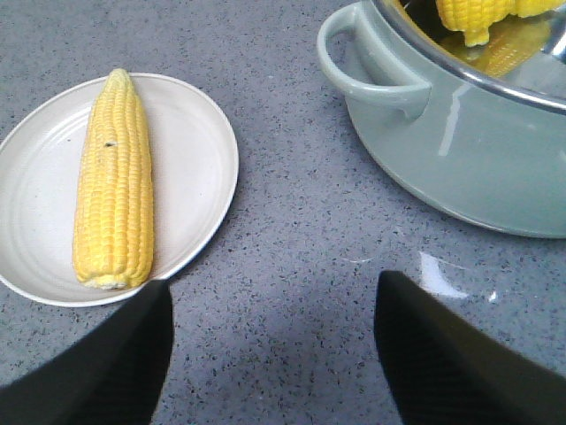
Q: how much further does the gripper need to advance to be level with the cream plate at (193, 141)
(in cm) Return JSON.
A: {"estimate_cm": 24.8}
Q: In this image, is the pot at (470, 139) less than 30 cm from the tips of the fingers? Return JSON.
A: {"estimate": true}
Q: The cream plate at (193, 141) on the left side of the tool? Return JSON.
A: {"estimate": true}
